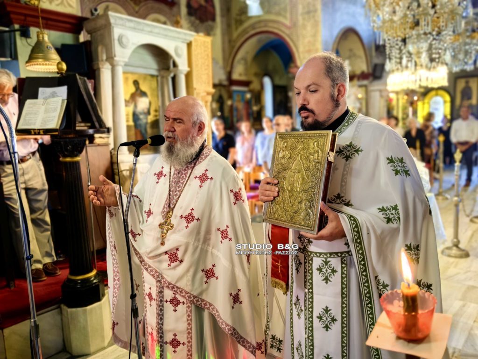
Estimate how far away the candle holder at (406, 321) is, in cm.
53.3
